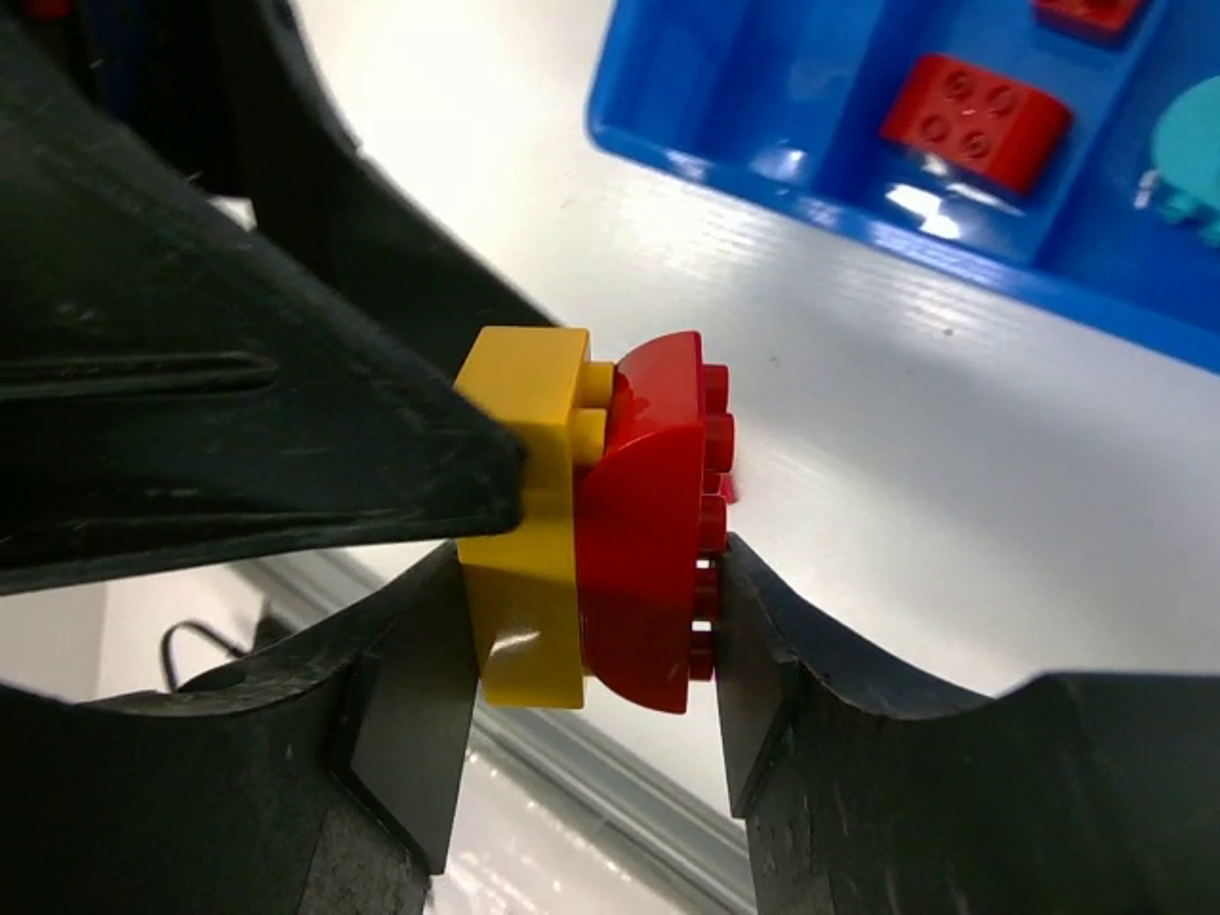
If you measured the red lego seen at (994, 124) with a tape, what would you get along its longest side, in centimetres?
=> 5.8 cm
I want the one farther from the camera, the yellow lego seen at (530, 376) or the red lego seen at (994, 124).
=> the red lego
